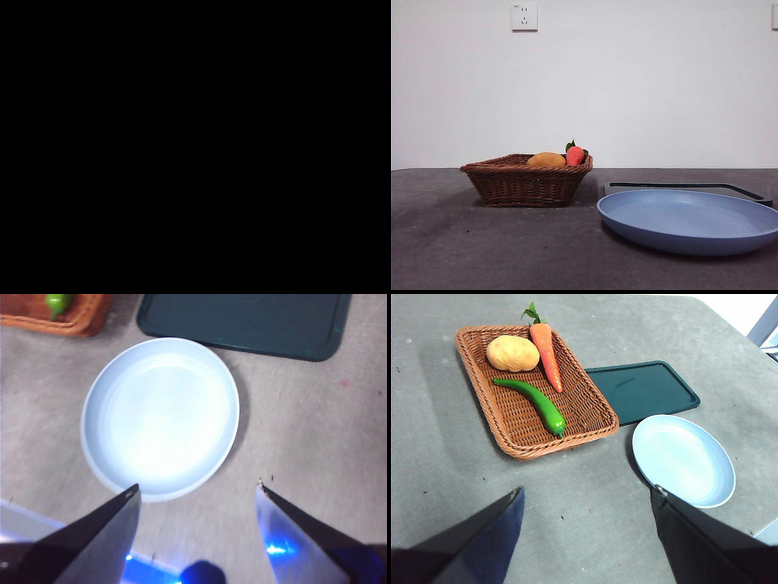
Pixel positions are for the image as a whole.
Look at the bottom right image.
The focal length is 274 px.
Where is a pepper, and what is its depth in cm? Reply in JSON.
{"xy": [549, 413], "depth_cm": 44.0}
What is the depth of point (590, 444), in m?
0.481
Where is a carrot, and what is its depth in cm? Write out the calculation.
Position in the image: (546, 348)
Opposite edges: (529, 307), (562, 385)
Span in pixels = √((562 − 529)² + (385 − 307)²) = 85 px
Actual span ≈ 16.1 cm
Depth = focal length × actual span ÷ span in pixels = 274 × 16.1 ÷ 85 = 51.9 cm
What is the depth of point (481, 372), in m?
0.496
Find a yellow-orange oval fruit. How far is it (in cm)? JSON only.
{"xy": [512, 353], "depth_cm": 47.8}
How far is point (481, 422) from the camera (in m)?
0.446
